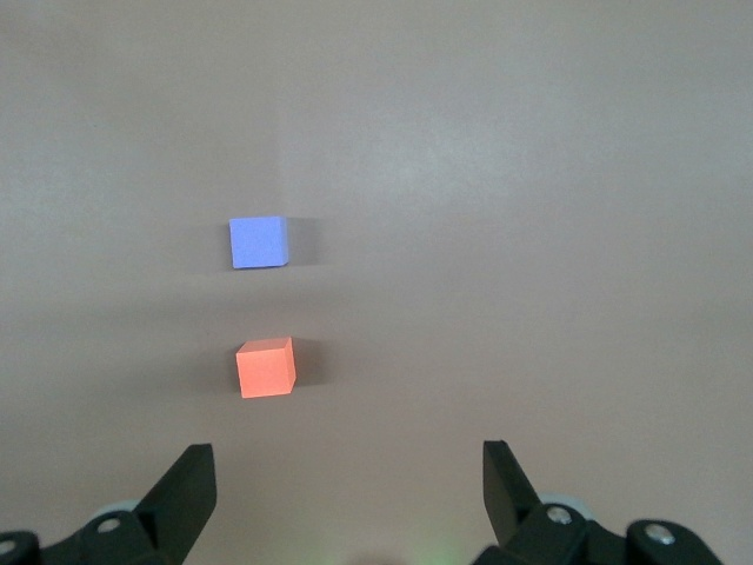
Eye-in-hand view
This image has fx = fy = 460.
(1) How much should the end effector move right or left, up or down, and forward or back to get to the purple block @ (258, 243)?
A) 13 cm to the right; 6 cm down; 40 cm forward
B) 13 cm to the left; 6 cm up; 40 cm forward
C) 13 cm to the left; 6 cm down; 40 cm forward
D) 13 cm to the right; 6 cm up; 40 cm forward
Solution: B
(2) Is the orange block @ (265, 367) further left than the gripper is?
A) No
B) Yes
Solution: B
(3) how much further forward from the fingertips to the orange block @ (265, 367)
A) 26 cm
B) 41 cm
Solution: B
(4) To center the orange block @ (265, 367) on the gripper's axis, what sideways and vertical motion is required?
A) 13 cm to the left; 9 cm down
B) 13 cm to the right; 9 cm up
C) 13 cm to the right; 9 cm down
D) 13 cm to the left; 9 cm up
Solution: A
